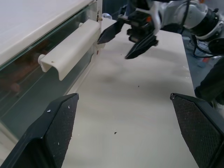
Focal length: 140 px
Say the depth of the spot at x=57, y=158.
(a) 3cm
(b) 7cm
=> b
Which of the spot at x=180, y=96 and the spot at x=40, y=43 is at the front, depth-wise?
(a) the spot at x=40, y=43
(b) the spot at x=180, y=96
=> b
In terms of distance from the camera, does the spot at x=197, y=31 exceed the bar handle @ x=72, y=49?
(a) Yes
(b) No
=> a
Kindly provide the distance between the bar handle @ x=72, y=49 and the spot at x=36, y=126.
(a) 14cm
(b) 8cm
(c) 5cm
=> a
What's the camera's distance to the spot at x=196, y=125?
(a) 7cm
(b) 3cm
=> a
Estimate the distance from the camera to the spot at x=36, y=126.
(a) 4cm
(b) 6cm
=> b
